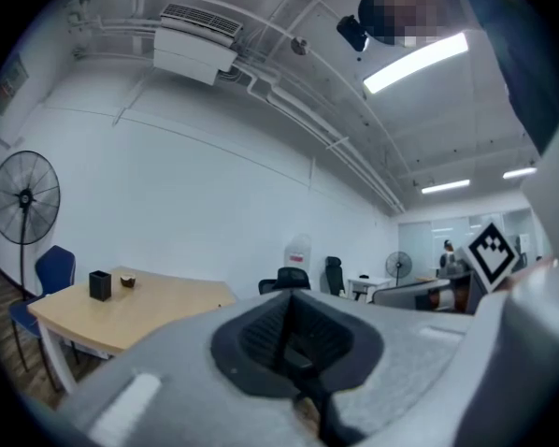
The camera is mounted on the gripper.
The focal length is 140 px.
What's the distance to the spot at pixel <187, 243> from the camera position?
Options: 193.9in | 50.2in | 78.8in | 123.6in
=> 50.2in
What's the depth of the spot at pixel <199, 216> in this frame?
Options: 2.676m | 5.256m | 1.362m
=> 1.362m
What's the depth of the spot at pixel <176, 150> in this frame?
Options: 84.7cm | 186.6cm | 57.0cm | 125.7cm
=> 125.7cm
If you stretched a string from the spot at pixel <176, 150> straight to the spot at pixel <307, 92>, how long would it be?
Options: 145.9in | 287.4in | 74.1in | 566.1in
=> 74.1in
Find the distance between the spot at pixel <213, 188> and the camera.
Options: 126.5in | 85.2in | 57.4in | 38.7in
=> 57.4in
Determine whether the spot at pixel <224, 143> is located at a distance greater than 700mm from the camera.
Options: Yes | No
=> Yes
